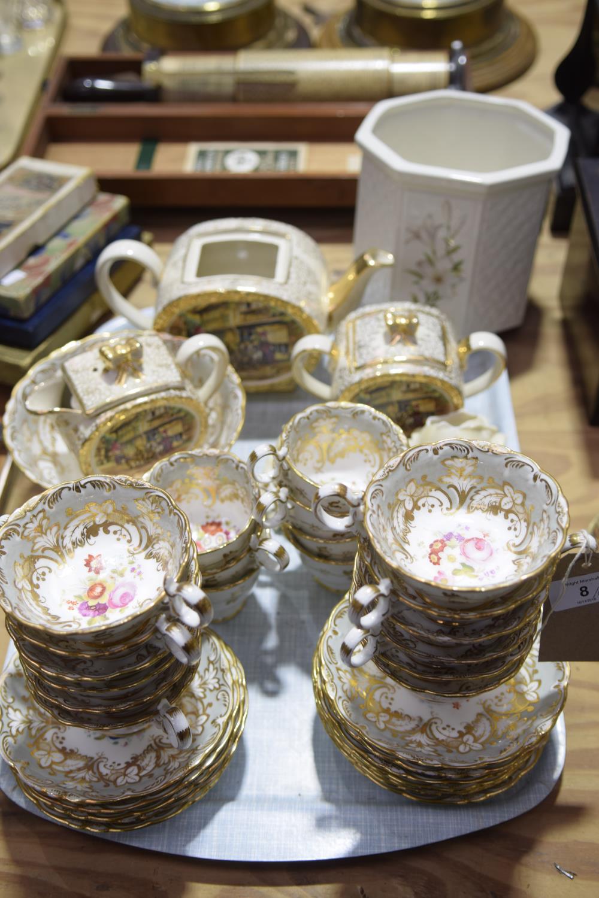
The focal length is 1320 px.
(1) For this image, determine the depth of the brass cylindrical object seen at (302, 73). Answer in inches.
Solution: About 44.8 inches
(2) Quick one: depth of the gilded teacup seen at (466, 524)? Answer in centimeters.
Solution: About 75.5 centimeters
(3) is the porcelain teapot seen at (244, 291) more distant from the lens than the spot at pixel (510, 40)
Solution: No
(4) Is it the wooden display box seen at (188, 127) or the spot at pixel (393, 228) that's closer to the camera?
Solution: The spot at pixel (393, 228)
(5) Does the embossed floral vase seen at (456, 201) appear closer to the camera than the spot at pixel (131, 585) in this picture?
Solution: No
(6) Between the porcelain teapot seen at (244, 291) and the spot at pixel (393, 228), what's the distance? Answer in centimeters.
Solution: About 12.7 centimeters
